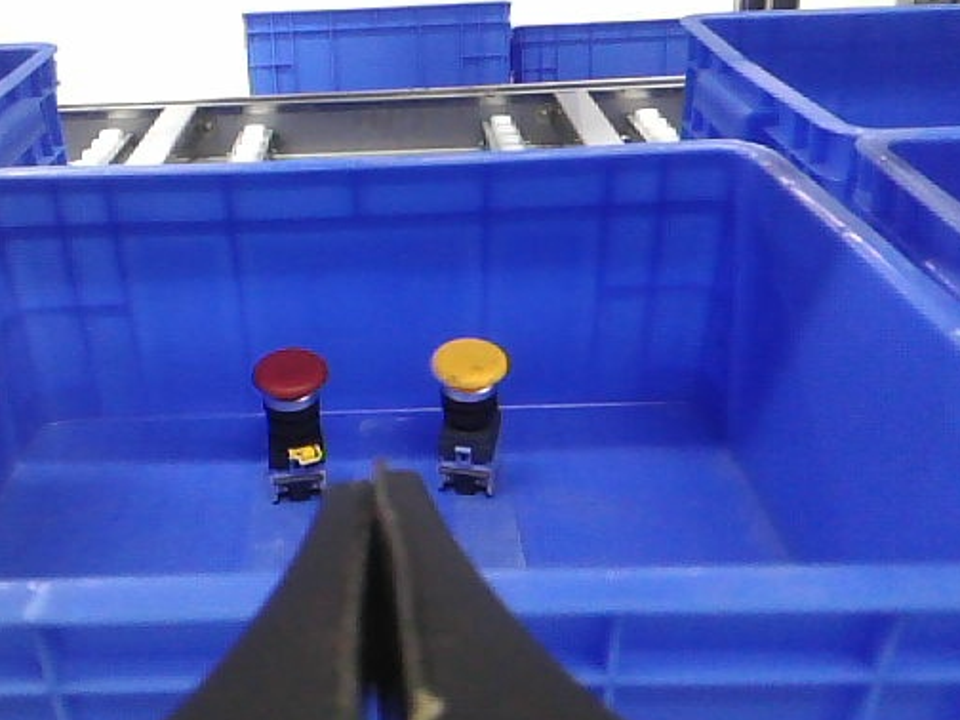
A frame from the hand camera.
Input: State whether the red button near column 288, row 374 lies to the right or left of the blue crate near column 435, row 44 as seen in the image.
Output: left
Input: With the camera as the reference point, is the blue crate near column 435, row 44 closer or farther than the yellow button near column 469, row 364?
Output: farther
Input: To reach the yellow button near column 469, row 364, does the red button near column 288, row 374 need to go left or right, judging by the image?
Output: right
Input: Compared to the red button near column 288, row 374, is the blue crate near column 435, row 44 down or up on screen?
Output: up
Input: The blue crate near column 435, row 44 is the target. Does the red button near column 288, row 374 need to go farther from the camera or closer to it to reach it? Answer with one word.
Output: farther
